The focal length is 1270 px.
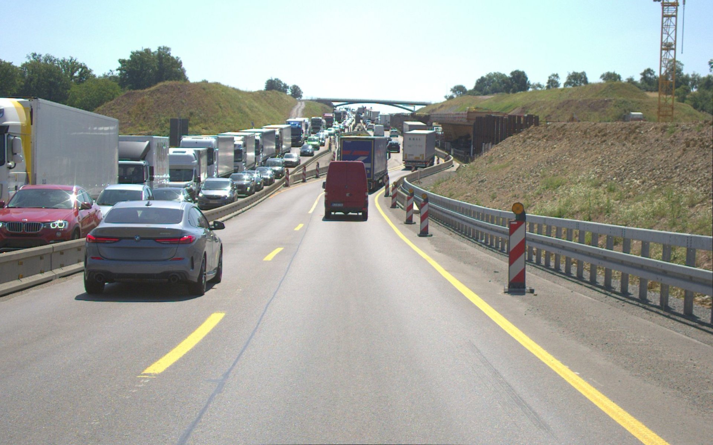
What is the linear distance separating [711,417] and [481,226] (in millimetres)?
38095

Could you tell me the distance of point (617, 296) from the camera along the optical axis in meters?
21.1

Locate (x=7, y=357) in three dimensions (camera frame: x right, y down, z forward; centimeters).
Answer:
(-323, 129, 1184)

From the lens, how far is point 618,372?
11.6 metres

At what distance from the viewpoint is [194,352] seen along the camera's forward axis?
12353 millimetres

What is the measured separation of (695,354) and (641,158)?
144 feet

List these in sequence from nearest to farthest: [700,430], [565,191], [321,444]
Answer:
[321,444], [700,430], [565,191]

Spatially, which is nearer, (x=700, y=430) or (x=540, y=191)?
(x=700, y=430)

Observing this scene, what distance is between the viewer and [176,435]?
26.8ft

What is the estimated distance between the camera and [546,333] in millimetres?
14827

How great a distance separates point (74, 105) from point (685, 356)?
28.7 meters

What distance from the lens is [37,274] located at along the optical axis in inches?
779

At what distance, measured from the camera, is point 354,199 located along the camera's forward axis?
2199 inches

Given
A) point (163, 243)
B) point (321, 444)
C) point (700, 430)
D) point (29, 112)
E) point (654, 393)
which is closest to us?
point (321, 444)

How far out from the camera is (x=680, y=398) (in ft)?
33.4

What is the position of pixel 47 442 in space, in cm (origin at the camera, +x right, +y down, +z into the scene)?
(-191, 139, 792)

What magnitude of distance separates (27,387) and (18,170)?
23.8m

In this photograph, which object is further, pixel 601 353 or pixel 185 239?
pixel 185 239

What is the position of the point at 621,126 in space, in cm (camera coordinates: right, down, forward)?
(1488, -505, 7078)

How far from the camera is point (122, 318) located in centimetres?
1564

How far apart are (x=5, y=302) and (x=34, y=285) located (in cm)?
205

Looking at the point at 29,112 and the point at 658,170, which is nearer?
the point at 29,112

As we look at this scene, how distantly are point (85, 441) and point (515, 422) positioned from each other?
2.96 metres
